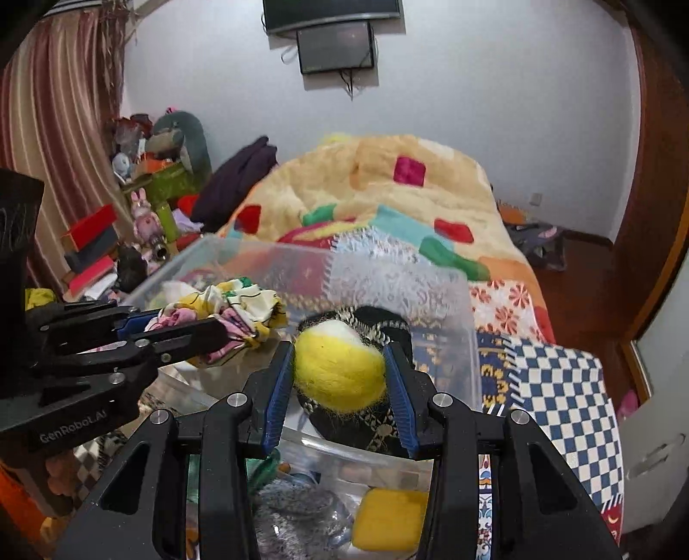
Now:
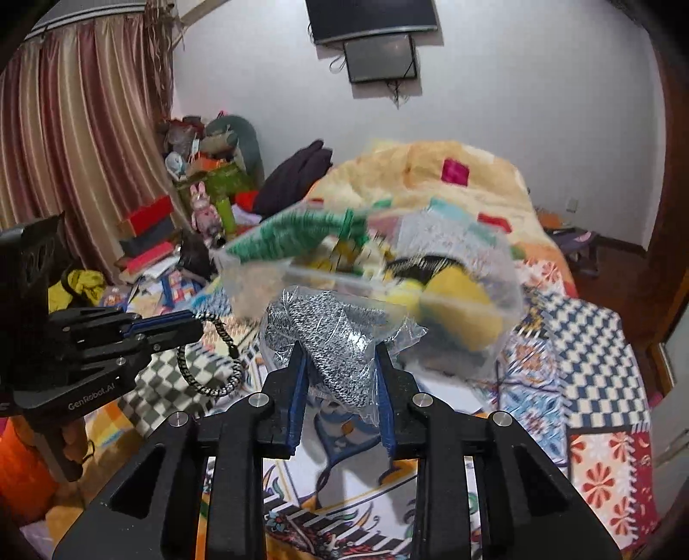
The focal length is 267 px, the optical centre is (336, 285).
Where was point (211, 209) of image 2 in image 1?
[152, 216]
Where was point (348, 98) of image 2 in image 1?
[299, 90]
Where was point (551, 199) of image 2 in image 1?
[514, 192]
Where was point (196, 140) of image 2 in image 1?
[143, 139]
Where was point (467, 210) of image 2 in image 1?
[421, 217]
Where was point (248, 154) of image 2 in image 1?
[195, 151]
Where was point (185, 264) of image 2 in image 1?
[121, 286]
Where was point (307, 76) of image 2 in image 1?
[257, 68]
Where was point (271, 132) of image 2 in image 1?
[219, 128]
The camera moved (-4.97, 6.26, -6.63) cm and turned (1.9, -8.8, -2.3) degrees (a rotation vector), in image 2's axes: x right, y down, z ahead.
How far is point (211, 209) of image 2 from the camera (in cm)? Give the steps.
Match in image 1: (152, 216)
Lens distortion: too large to triangulate
Depth by eye ≈ 110.3 cm
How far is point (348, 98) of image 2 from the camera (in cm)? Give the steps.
Match in image 1: (299, 90)
Lens distortion: too large to triangulate
Depth by eye ≈ 132.5 cm
